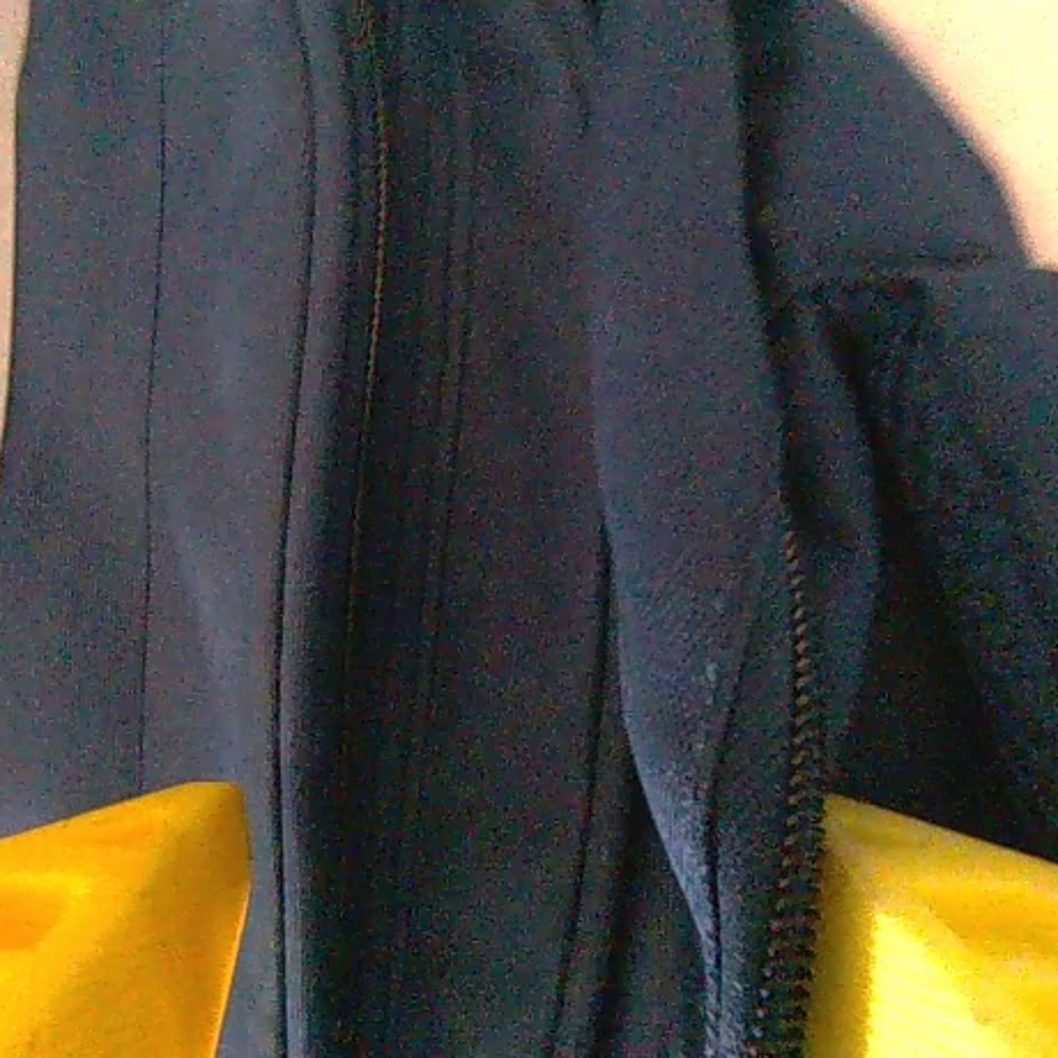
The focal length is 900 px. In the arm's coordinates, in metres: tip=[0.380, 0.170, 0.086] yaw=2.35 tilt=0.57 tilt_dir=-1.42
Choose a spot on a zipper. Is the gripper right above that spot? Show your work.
Zipper: at (778, 1024)
Where the gripper would land: (619, 719)
Error right in the picture ≈ 0.030 m
Error up in the picture ≈ -0.005 m
Picture right, in the arm's axes = (cos(yaw), sin(yaw)) = (cos(2.35), sin(2.35)) = (-0.703, 0.711)
Picture up, in the arm's axes = (-sin(yaw), cos(yaw)) = (-0.711, -0.703)
Move = error right × picture right + error up × picture up = 0.030 × (-0.703, 0.711) + (-0.005) × (-0.711, -0.703) = (-0.018, 0.025) m
Goal = tip + move = (0.380, 0.170) + (-0.018, 0.025) = (0.362, 0.195) m
Distance to move = √((-0.018)² + 0.025²) = 0.031 m
Lined up (within 0.02 m)? 0.031 ≥ 0.02, so no
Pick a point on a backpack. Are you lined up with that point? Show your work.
Backpack: at (569, 449)
Where the gripper would land: (619, 719)
Error right in the picture ≈ -0.014 m
Error up in the picture ≈ 0.035 m
Picture right, in the arm's axes = (cos(yaw), sin(yaw)) = (cos(2.35), sin(2.35)) = (-0.703, 0.711)
Picture up, in the arm's axes = (-sin(yaw), cos(yaw)) = (-0.711, -0.703)
Move = error right × picture right + error up × picture up = -0.014 × (-0.703, 0.711) + 0.035 × (-0.711, -0.703) = (-0.015, -0.035) m
Goal = tip + move = (0.380, 0.170) + (-0.015, -0.035) = (0.365, 0.135) m
Distance to move = √((-0.015)² + (-0.035)²) = 0.038 m
Lined up (within 0.02 m)? 0.038 ≥ 0.02, so no
